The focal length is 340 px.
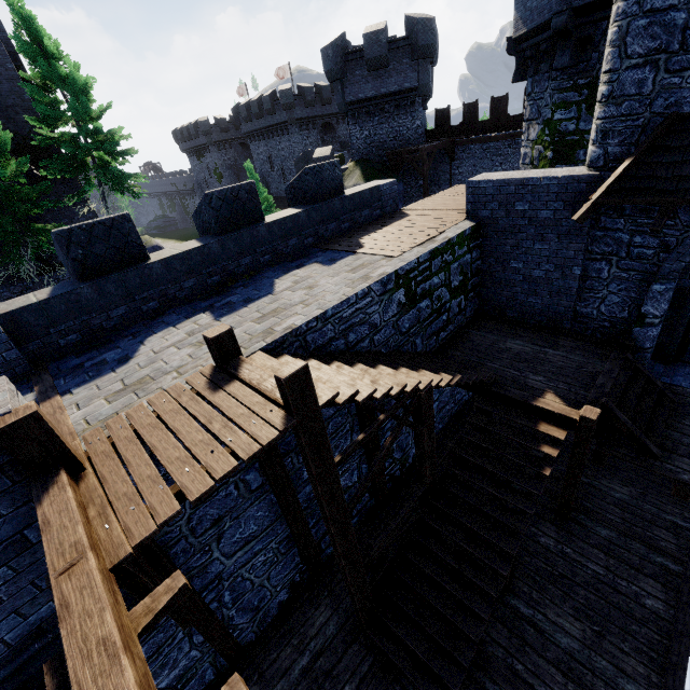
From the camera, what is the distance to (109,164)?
2239 centimetres

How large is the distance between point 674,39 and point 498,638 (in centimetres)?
1111

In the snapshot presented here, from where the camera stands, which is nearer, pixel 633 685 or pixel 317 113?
pixel 633 685

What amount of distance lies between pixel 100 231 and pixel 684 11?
1077cm

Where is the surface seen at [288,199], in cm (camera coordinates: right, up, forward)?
(-173, 444, 1056)

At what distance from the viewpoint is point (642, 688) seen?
574cm

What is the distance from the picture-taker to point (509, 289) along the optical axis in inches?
387

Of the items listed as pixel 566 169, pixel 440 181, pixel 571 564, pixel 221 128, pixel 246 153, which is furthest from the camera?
pixel 246 153

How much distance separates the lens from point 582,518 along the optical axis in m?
8.16

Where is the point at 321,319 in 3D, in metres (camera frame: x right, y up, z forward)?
(-0.41, 0.45, 6.16)

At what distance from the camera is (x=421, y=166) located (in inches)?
960

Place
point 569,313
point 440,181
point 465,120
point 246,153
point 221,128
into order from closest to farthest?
1. point 569,313
2. point 465,120
3. point 440,181
4. point 221,128
5. point 246,153

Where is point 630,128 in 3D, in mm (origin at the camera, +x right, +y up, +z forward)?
(5534, 4195, 6695)

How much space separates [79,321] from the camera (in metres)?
6.54

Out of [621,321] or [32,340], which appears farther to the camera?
[621,321]

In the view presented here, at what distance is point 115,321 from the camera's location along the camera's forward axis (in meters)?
6.96

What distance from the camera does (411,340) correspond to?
8.46 metres

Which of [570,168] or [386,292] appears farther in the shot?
[570,168]

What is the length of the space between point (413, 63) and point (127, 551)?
26931 mm

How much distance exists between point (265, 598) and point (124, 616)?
5958 mm

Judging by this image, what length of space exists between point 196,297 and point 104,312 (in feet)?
6.02

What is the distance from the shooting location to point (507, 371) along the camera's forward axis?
829cm

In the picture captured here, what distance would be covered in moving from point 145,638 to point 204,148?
61115 mm
